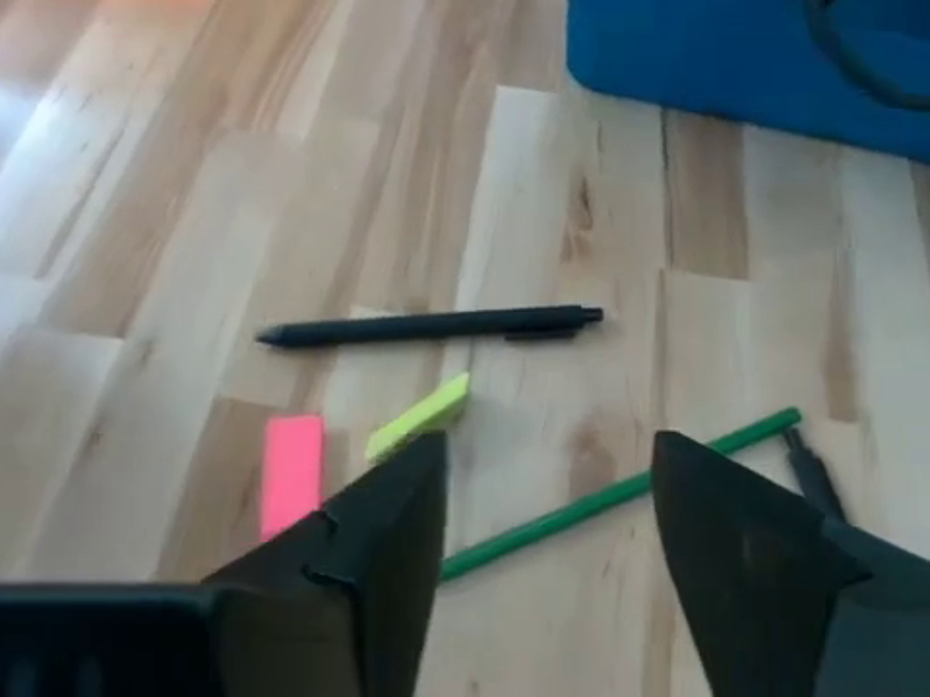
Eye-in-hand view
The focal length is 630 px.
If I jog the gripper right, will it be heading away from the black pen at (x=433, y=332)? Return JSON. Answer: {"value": true}
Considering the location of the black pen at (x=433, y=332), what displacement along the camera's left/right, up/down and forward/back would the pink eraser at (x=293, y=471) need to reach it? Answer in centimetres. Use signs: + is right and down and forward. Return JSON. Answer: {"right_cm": 5.0, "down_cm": -5.4, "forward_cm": 3.0}
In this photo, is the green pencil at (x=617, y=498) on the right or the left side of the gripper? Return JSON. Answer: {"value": "right"}
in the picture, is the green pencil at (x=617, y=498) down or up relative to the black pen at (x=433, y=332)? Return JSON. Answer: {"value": "down"}
